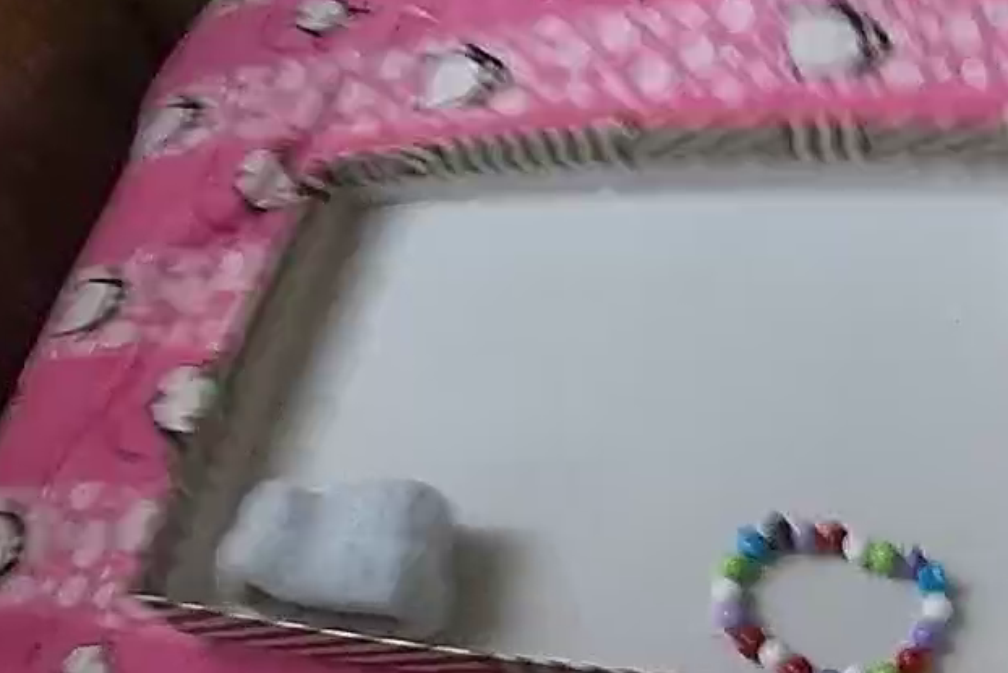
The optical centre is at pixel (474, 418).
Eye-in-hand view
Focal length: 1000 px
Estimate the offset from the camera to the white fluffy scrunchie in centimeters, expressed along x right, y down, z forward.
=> (-4.9, 2.1, 33.1)
